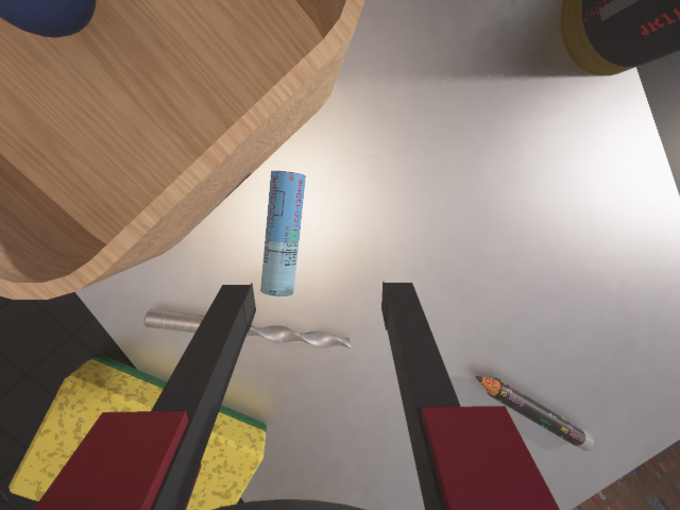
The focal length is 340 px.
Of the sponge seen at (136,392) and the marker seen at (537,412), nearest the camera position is the sponge.
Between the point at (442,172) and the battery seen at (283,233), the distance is 10.0 cm.
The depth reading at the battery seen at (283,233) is 17.6 cm.
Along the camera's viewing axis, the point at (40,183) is 17.1 cm out.
